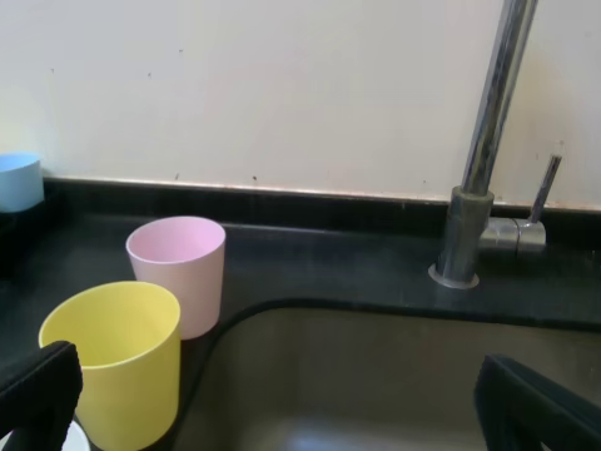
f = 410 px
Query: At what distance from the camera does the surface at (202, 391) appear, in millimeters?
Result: Looks like 285 mm.
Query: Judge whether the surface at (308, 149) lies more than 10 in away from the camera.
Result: Yes
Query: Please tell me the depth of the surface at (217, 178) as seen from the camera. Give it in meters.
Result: Approximately 0.521 m.
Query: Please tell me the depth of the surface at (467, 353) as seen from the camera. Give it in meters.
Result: Depth: 0.345 m.
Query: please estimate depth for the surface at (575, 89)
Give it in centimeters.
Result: The depth is 45.3 cm.
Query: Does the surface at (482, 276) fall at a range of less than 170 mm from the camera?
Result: No
